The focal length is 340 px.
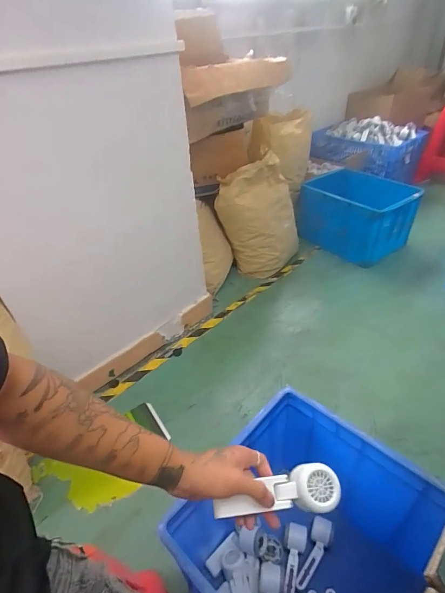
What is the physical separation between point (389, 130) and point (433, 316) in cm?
151.6

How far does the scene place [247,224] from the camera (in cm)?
162.7

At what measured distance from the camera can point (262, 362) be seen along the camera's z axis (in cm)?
139.1

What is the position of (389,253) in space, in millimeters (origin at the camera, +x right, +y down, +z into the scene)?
(987, -257, 2004)

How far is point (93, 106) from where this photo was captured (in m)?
0.869

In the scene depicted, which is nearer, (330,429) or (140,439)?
(140,439)

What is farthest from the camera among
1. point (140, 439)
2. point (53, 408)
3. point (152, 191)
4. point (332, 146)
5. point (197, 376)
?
point (332, 146)

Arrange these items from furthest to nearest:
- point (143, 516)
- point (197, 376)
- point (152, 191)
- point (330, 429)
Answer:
point (197, 376), point (152, 191), point (143, 516), point (330, 429)

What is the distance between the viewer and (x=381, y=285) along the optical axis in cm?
173.1

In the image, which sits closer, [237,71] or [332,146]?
[237,71]

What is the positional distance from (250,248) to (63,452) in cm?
142.8

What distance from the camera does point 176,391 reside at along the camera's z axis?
4.279ft

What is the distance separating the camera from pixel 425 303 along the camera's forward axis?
1601 mm

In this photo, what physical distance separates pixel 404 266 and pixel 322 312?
0.630 m

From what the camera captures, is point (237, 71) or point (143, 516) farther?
point (237, 71)

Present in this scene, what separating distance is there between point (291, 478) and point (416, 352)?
1125mm

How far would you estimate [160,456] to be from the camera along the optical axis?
0.421m

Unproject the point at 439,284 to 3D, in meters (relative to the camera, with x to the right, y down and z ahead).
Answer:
(1.080, -0.058, 1.686)

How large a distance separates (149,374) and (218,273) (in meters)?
0.603

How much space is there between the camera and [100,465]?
1.293 ft

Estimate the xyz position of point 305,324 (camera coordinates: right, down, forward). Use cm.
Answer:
(37.7, 12.7, 154.4)

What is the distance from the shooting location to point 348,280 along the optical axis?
5.798ft

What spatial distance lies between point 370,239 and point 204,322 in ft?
3.565
